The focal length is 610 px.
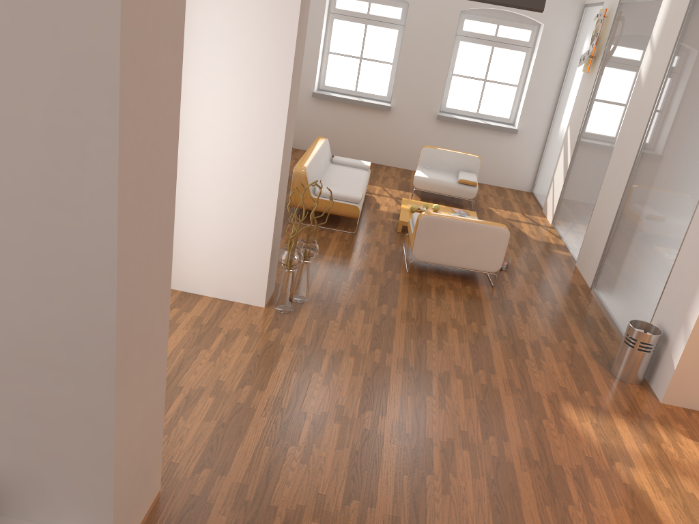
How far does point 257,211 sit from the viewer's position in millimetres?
4675

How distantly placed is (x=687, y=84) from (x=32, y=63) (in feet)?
17.2

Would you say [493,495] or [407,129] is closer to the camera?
[493,495]

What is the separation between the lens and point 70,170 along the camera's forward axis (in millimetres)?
1925

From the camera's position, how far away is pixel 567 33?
9358mm

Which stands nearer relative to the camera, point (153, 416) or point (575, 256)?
point (153, 416)

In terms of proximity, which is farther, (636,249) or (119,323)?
(636,249)

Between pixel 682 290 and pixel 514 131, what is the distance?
5.82 meters

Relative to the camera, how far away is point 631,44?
6.85 m

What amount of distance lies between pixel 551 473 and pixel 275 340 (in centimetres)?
210

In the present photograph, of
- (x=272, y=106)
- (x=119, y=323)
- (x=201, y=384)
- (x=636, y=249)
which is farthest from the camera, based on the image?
(x=636, y=249)

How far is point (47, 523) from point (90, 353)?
89 cm

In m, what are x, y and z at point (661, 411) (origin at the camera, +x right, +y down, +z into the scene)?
(2.31, 1.10, 4.48)

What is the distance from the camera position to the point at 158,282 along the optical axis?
8.01 ft

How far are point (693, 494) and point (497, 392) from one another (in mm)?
1314

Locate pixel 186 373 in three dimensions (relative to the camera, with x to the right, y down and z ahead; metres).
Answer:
(-1.07, 0.73, 3.97)

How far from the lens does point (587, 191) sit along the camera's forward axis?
7377 millimetres

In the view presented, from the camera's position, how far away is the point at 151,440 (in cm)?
274

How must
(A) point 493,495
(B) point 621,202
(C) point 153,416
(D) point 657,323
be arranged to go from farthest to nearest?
(B) point 621,202 > (D) point 657,323 > (A) point 493,495 > (C) point 153,416

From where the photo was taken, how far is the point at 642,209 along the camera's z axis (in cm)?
567

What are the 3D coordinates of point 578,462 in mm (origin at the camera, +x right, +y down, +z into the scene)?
(1426, 1248, 3770)

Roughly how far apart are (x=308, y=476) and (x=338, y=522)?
1.11ft

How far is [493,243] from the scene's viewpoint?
5937 mm
